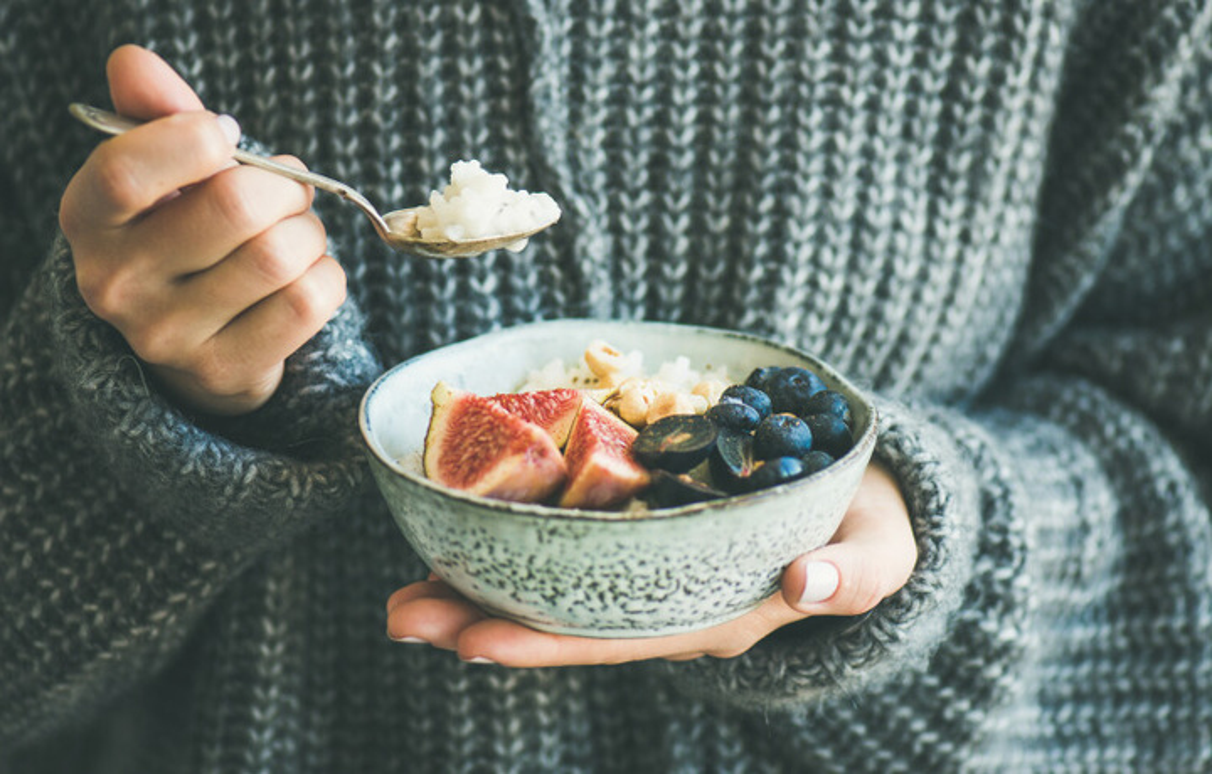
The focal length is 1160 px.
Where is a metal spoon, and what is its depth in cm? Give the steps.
Position in the image: (384, 224)
Endpoints: (68, 106), (519, 241)
Apparent size = sqrt((519 - 68)^2 + (241 - 106)^2) = 471 px
True size ≈ 14.8 cm
Depth = focal length * true size / apparent size = 1160 * 14.8 / 471 = 36.5 cm
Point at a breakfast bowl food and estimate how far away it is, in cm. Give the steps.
Position in the image: (566, 522)
Endpoints: (369, 456), (849, 502)
Apparent size = sqrt((849 - 369)^2 + (502 - 456)^2) = 482 px
True size ≈ 13.3 cm
Depth = focal length * true size / apparent size = 1160 * 13.3 / 482 = 32.0 cm
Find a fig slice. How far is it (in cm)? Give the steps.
Position in the image: (489, 450)
Endpoints: (430, 419), (561, 485)
Apparent size = sqrt((561 - 430)^2 + (485 - 419)^2) = 147 px
True size ≈ 4.2 cm
Depth = focal length * true size / apparent size = 1160 * 4.2 / 147 = 33.1 cm
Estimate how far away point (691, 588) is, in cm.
31.5
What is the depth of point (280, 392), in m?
0.391
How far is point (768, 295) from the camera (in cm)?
47.2
